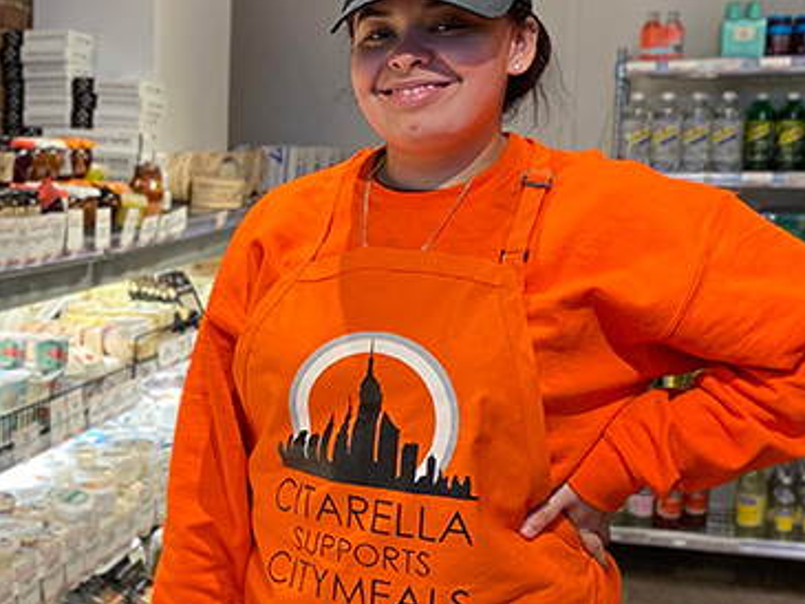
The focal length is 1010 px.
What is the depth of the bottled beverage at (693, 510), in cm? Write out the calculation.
Edges: (697, 490), (693, 530)
True size ~ 18.5 cm
Size in pixels = sqrt((697 - 693)**2 + (530 - 490)**2) = 40 px
Depth = focal length * true size / size in pixels = 1010 * 18.5 / 40 = 467.1 cm
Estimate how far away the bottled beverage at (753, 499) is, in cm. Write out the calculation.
Edges: (753, 471), (749, 536)
True size ~ 29.3 cm
Size in pixels = sqrt((753 - 749)**2 + (536 - 471)**2) = 65 px
Depth = focal length * true size / size in pixels = 1010 * 29.3 / 65 = 455.3 cm
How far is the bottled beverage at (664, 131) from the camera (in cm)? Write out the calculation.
Edges: (669, 91), (664, 171)
True size ~ 35.5 cm
Size in pixels = sqrt((669 - 664)**2 + (171 - 91)**2) = 80 px
Depth = focal length * true size / size in pixels = 1010 * 35.5 / 80 = 448.2 cm
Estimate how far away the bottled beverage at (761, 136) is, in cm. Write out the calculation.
Edges: (761, 93), (758, 170)
True size ~ 34.1 cm
Size in pixels = sqrt((761 - 758)**2 + (170 - 93)**2) = 77 px
Depth = focal length * true size / size in pixels = 1010 * 34.1 / 77 = 447.3 cm
